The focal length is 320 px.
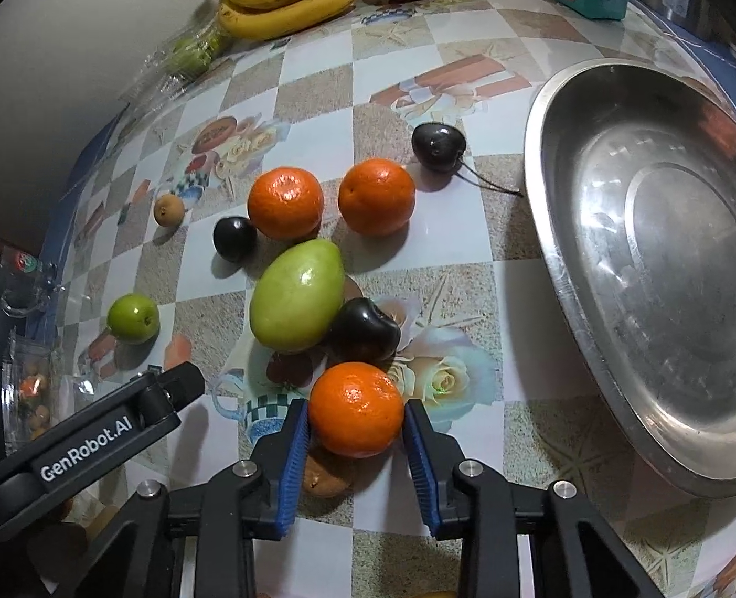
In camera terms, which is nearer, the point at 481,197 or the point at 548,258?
the point at 548,258

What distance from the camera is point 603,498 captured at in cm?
9.1

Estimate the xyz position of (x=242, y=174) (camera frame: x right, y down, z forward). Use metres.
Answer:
(-0.087, -0.090, 0.204)

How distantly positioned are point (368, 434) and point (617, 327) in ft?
0.379

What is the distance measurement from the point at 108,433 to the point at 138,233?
231 mm

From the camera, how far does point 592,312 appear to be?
10.8cm

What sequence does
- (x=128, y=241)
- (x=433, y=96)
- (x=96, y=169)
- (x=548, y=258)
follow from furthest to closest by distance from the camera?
1. (x=96, y=169)
2. (x=128, y=241)
3. (x=433, y=96)
4. (x=548, y=258)

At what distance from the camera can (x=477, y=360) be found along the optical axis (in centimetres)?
12.7

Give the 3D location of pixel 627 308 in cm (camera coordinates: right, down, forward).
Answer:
(11.7, 0.1, 11.0)

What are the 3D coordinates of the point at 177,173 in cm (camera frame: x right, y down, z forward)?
(-16.9, -11.8, 23.8)

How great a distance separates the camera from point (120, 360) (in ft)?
0.668

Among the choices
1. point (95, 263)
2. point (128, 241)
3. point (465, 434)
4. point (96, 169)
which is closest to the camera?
point (465, 434)

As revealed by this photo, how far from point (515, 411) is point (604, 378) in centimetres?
4.4

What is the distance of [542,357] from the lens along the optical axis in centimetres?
11.9

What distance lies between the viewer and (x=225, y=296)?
7.05 inches

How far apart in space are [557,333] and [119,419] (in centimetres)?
17.3

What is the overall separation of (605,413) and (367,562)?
127mm

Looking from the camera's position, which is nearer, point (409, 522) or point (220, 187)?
point (409, 522)

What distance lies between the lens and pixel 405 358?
138 mm

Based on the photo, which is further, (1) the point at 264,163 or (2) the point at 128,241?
(2) the point at 128,241

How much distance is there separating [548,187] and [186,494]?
159mm

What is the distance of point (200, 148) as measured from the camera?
0.773ft

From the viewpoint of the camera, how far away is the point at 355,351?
12.8cm
